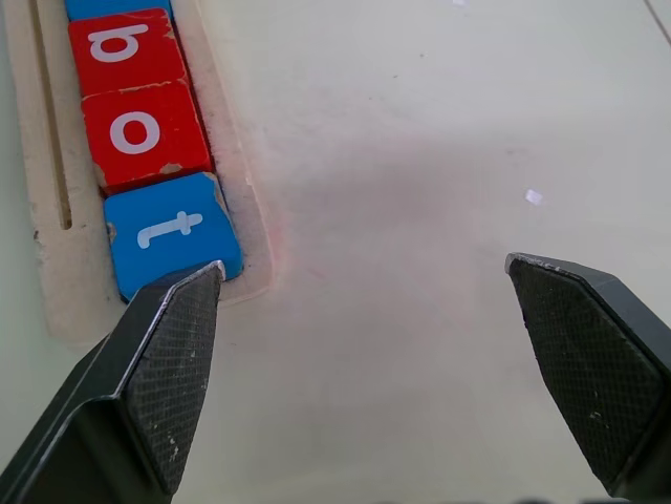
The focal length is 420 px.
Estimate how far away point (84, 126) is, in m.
0.128
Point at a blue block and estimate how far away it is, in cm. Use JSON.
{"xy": [171, 226], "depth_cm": 11.2}
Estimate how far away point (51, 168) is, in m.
0.122
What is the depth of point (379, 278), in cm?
12.4
